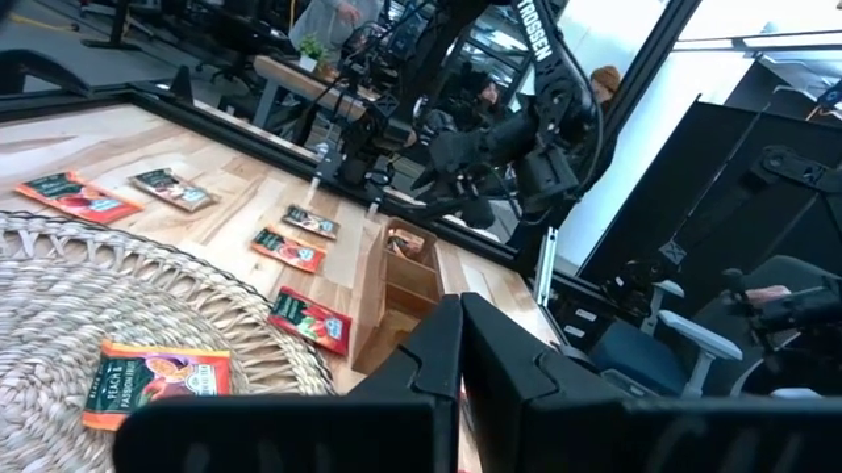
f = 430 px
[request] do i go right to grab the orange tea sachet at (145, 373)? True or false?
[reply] false
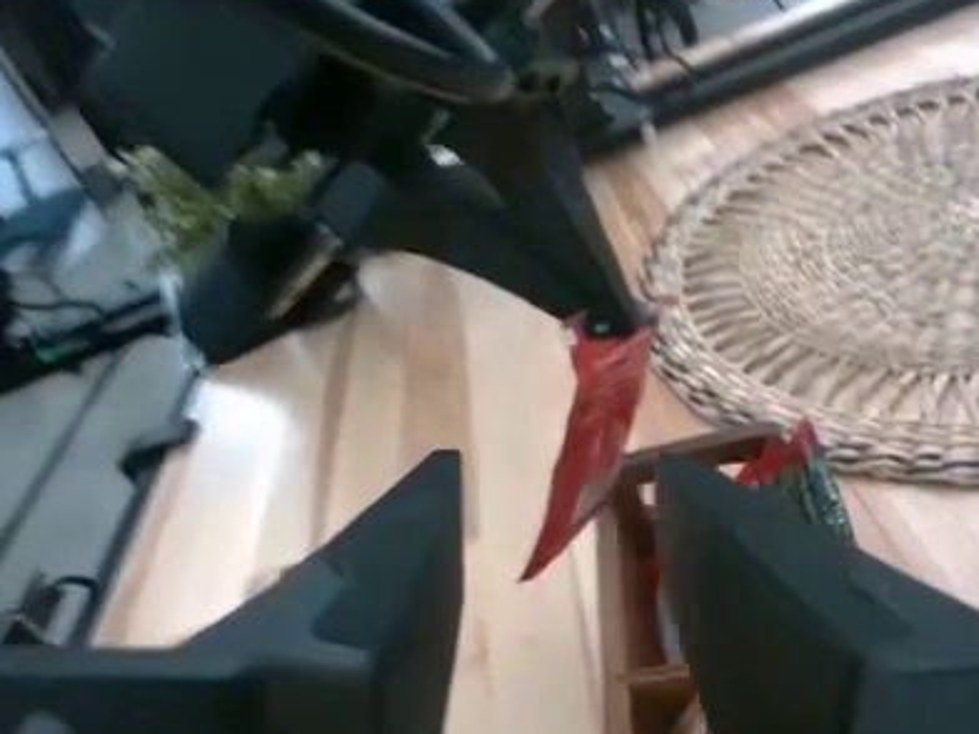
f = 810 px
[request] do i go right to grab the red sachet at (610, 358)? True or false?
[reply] true
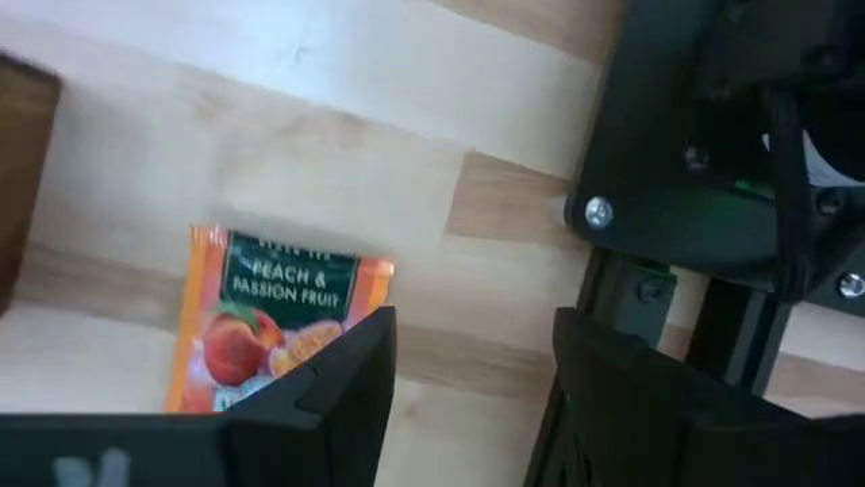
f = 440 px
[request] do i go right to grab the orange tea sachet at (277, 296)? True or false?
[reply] false
